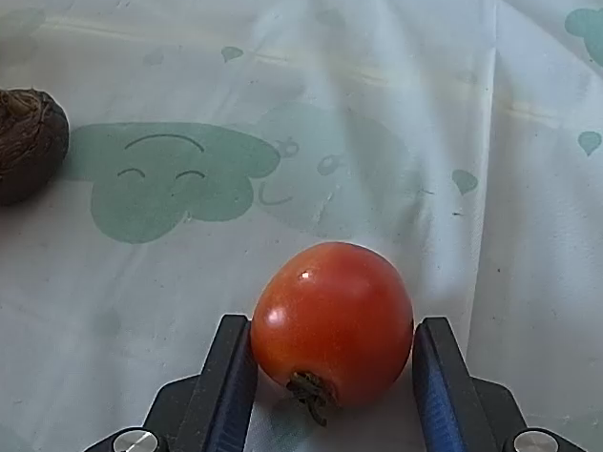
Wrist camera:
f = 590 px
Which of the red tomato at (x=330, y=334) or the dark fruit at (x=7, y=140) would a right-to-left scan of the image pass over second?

the dark fruit

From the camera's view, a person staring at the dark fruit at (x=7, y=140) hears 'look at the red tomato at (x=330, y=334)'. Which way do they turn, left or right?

right

